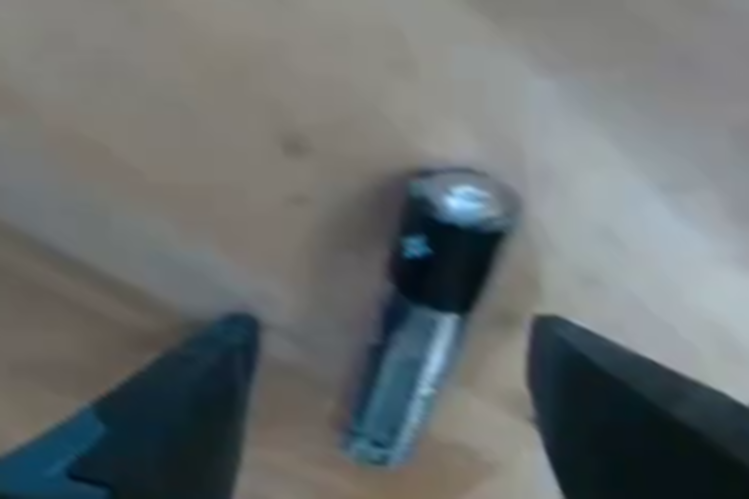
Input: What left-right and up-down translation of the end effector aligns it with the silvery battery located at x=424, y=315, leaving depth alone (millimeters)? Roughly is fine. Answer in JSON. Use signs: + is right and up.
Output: {"right_mm": 2, "up_mm": 11}
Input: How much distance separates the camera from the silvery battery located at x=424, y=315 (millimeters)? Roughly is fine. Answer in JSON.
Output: {"estimate_mm": 95}
